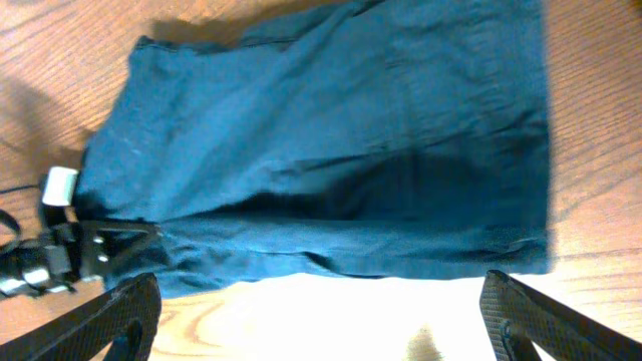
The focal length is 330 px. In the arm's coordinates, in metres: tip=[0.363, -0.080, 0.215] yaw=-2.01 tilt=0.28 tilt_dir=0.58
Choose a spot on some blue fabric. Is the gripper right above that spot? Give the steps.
Blue fabric: at (326, 150)
Where the gripper would land: (377, 152)
Error right in the image ≈ -0.049 m
Error up in the image ≈ -0.002 m
Image right, in the arm's axes = (cos(yaw), sin(yaw)) = (cos(-2.01), sin(-2.01)) = (-0.425, -0.905)
Image up, in the arm's axes = (-sin(yaw), cos(yaw)) = (0.905, -0.425)
Move = error right * image right + error up * image up = -0.049 * (-0.425, -0.905) + (-0.002) * (0.905, -0.425) = (0.019, 0.045) m
Goal = tip + move = (0.363, -0.080) + (0.019, 0.045) = (0.382, -0.035) m
Distance to move = sqrt(0.019^2 + 0.045^2) = 0.049 m
Lined up (within 0.02 m)? 0.049 >= 0.02, so no
